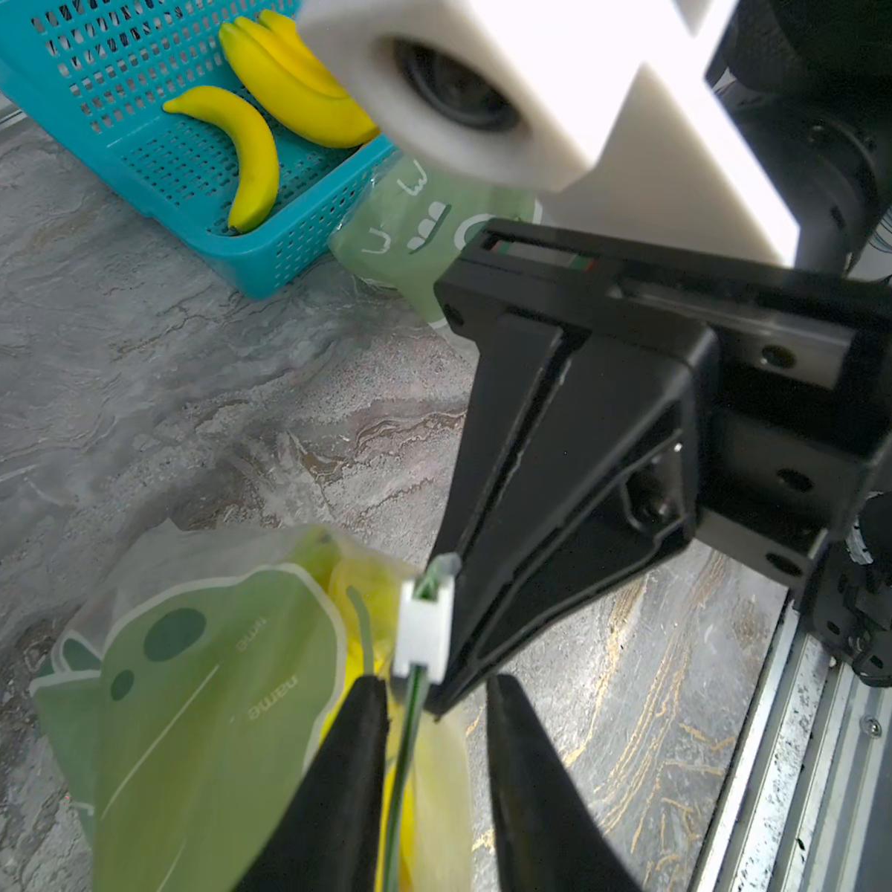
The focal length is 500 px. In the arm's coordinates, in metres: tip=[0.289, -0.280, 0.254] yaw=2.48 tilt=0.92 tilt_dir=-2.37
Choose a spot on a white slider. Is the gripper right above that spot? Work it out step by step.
White slider: at (424, 630)
Where the gripper would land: (440, 704)
Offset right in the image ≈ -0.004 m
Offset up in the image ≈ 0.012 m
Image right, in the arm's axes = (cos(yaw), sin(yaw)) = (cos(2.48), sin(2.48)) = (-0.789, 0.614)
Image up, in the arm's axes = (-sin(yaw), cos(yaw)) = (-0.614, -0.789)
Move = offset right × image right + offset up × image up = -0.004 × (-0.789, 0.614) + 0.012 × (-0.614, -0.789) = (-0.004, -0.012) m
Goal = tip + move = (0.289, -0.280) + (-0.004, -0.012) = (0.285, -0.292) m
Length of the move = √((-0.004)² + (-0.012)²) = 0.013 m
Lined up (within 0.02 m)? 0.013 < 0.02, so yes
